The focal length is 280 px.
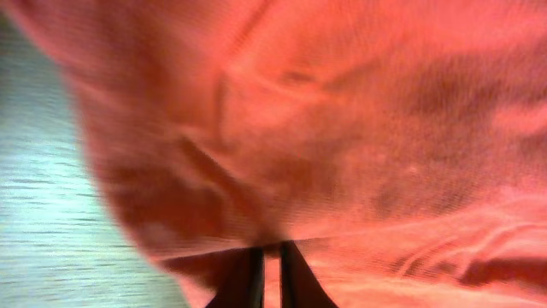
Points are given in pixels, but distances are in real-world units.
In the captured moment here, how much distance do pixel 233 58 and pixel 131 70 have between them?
0.080 feet

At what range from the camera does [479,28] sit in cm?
7.1

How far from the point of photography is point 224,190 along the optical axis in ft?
0.28

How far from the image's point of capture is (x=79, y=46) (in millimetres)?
62

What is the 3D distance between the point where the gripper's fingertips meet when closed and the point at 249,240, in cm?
0.9

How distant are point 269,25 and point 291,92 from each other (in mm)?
18

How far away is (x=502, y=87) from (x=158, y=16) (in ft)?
0.31

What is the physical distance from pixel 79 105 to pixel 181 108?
24 millimetres

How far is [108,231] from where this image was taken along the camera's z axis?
9.1cm

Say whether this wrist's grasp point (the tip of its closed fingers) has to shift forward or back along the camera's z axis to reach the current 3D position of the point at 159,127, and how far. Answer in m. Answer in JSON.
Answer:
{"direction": "back", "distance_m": 0.021}

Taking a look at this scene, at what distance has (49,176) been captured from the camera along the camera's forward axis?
79mm

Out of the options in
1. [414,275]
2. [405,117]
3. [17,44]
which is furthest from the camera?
[414,275]

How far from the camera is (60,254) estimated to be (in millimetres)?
95

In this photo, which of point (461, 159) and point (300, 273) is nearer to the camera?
point (300, 273)

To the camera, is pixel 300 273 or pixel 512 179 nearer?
pixel 300 273

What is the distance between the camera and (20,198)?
0.08m

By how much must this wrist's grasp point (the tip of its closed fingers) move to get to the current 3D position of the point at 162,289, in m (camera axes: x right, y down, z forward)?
(-0.043, 0.019, 0.012)

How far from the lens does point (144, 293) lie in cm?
10.8

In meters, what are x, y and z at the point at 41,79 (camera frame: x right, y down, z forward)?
(-0.055, -0.018, 0.065)

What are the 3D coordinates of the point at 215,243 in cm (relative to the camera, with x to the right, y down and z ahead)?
(-2.0, 3.0, 9.4)

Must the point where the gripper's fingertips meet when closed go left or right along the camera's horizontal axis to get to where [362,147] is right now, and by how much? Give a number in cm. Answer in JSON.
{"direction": "right", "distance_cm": 2.8}

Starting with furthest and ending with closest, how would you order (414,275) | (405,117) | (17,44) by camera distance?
(414,275) > (405,117) > (17,44)

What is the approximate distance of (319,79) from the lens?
73 mm

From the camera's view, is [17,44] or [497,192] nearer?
[17,44]

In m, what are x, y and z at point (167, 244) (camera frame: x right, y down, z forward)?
(-0.035, 0.029, 0.090)

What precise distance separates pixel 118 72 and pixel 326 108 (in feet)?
0.18
